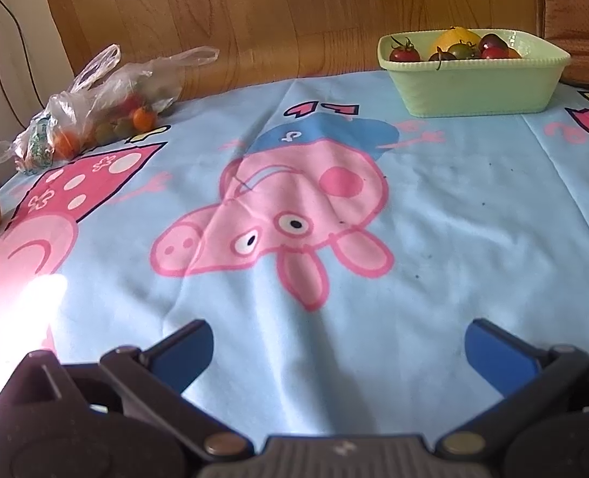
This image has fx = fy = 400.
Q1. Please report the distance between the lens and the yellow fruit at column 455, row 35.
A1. approx. 334 millimeters

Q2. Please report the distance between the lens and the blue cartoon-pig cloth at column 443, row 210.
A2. approx. 220 millimeters

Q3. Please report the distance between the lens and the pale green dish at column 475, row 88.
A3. approx. 285 millimeters

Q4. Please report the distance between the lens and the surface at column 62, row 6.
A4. approx. 512 millimeters

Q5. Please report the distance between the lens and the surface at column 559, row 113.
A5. approx. 281 millimeters

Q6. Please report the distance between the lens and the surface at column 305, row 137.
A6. approx. 334 millimeters

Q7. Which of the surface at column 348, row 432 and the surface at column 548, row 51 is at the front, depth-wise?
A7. the surface at column 348, row 432

